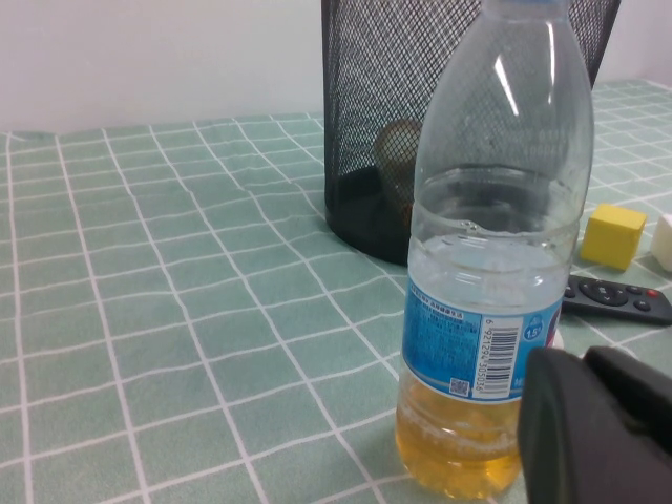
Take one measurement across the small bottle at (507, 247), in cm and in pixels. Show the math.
Actual size ~ 5.6 cm
Edge pixels: (412, 232), (570, 258)
Apparent size = sqrt((570 - 412)**2 + (258 - 232)**2) = 160 px
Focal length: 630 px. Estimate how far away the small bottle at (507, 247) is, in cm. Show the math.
Depth = focal length * actual size / apparent size = 630 * 5.6 / 160 = 22.1 cm
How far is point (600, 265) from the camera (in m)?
0.484
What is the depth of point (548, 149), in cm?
20.5
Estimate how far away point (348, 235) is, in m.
0.490
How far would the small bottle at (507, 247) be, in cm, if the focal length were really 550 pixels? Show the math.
Depth = focal length * actual size / apparent size = 550 * 5.6 / 160 = 19.2 cm
